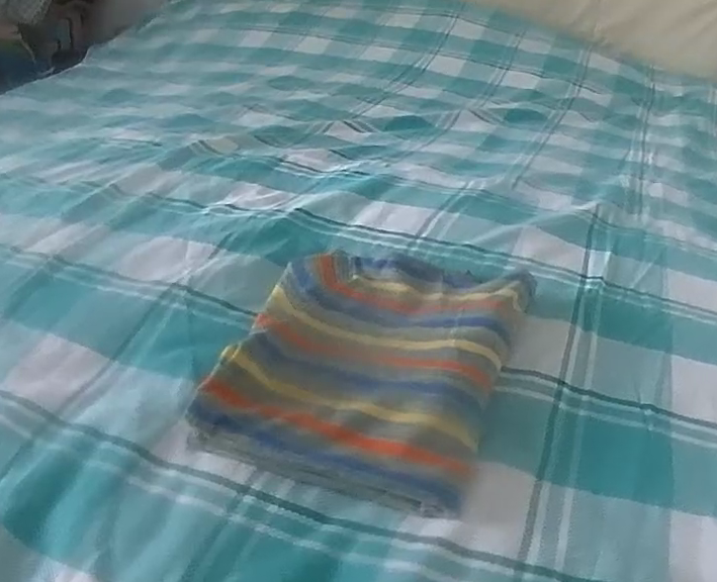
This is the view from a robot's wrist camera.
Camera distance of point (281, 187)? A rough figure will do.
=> about 74 cm
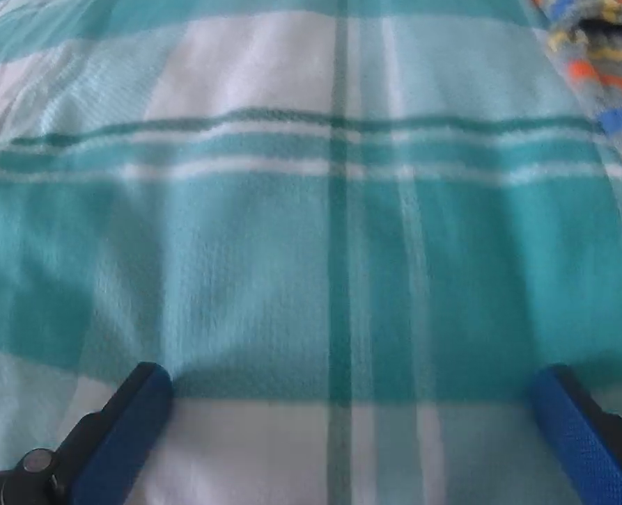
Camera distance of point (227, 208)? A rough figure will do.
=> about 12 cm
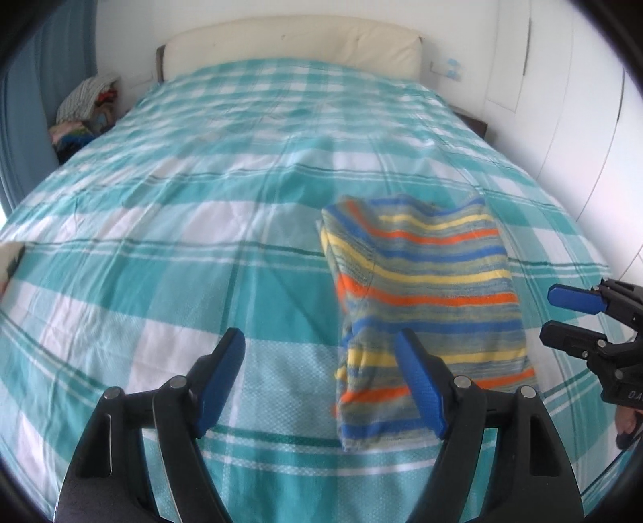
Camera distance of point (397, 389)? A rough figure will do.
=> about 15 cm
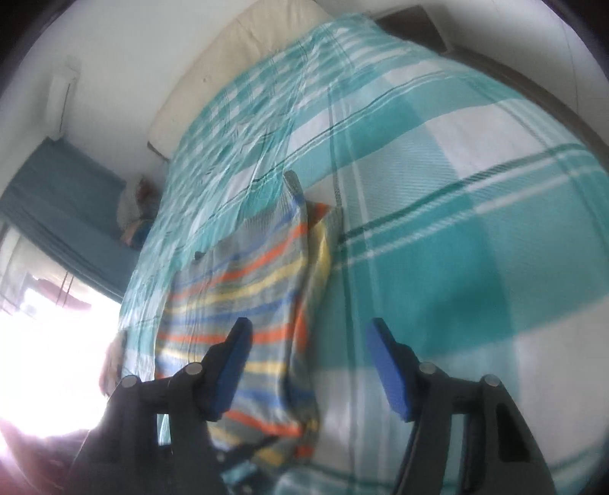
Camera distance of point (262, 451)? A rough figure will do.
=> about 12 cm
